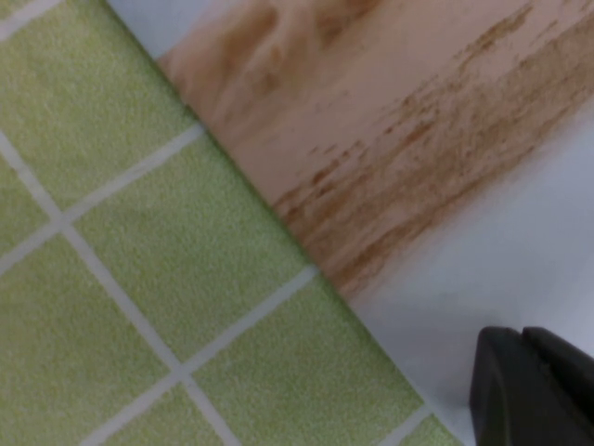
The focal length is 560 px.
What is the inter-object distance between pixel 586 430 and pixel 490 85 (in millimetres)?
94

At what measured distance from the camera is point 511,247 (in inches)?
5.53

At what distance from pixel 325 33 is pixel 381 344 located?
0.259ft

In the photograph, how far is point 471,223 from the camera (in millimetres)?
140

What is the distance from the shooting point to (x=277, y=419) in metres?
0.138

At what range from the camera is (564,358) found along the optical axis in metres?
0.096

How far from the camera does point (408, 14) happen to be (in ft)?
0.472

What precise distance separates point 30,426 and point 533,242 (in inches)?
5.10

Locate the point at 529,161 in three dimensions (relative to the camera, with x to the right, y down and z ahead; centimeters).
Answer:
(6.0, -1.7, 14.3)

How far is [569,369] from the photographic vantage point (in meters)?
0.092

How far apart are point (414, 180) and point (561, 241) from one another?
40mm

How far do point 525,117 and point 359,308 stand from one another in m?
0.065

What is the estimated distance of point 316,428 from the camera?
138 millimetres

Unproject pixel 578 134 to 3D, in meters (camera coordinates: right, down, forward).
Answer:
(0.073, -0.025, 0.145)

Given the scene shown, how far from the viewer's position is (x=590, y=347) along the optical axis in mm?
138

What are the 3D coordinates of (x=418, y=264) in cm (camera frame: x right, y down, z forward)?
(3.1, 0.9, 13.9)

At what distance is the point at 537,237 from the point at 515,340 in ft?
0.153

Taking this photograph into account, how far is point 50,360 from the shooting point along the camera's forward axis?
0.133 metres
